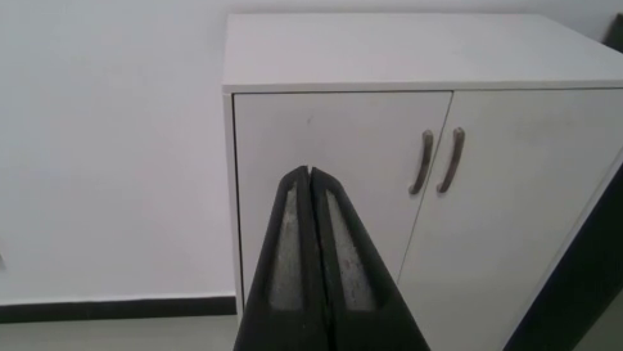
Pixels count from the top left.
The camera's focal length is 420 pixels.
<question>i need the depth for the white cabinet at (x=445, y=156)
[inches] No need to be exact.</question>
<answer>About 21 in from the camera.</answer>
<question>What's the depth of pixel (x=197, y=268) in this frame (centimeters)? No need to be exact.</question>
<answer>It's 99 cm away.</answer>
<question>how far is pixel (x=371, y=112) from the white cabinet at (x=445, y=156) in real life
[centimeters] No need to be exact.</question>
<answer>It's about 12 cm.</answer>
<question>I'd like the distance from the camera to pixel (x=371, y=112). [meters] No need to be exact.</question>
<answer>The depth is 0.49 m.</answer>
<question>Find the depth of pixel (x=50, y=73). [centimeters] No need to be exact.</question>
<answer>About 68 cm from the camera.</answer>
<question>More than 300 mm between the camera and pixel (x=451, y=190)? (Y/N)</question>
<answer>Y</answer>
